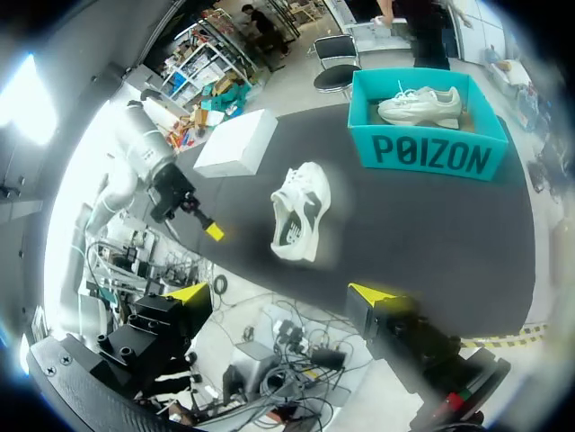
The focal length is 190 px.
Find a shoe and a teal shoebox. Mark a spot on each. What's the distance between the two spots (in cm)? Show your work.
Shoe: at (302, 200), depth ≈ 46.5 cm
Teal shoebox: at (429, 148), depth ≈ 30.6 cm
Gap across the image ≈ 30.0 cm
Depth gap = 46.5 − 30.6 = 15.9 cm
Total distance = √(gap across the image² + depth gap²) = √(30.0² + 15.9²) = 34.0 cm
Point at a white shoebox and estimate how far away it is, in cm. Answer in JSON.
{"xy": [236, 146], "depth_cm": 70.0}
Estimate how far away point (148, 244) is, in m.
2.812
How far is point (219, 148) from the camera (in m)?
0.781
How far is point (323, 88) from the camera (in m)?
1.054
